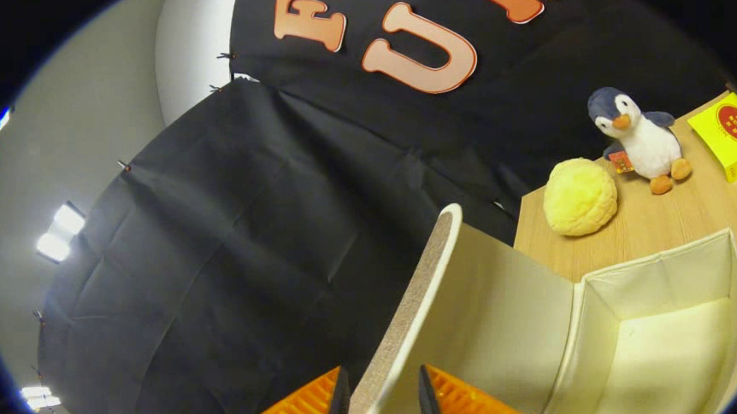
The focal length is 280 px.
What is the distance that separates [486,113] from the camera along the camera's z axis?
0.763 meters

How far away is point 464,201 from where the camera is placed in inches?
37.94

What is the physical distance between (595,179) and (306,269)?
2.539 feet

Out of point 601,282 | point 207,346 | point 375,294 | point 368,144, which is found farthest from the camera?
point 368,144

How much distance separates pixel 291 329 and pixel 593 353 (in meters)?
0.723

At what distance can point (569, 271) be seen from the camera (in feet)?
1.447

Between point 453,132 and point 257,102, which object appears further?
point 257,102

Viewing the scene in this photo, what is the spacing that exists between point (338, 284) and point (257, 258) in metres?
0.258

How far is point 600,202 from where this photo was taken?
0.374 m

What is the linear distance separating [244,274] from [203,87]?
5.066 ft

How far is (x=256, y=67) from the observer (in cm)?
107.0

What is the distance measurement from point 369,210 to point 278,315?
1.625ft

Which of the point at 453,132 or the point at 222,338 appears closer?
the point at 222,338

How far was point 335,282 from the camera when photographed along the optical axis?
0.805m

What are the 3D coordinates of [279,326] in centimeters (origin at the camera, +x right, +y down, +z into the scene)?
(-25.5, 37.1, 68.5)

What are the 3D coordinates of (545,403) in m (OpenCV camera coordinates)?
(0.161, 0.192, 0.152)

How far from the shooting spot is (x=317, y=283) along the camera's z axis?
2.575 ft

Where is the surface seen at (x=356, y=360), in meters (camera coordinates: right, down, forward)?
(-0.038, 0.507, 0.698)

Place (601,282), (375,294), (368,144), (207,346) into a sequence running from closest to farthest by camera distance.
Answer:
1. (601,282)
2. (207,346)
3. (375,294)
4. (368,144)

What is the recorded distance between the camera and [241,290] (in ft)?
2.313

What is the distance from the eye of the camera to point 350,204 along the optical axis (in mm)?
953

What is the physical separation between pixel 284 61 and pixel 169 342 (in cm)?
120.4
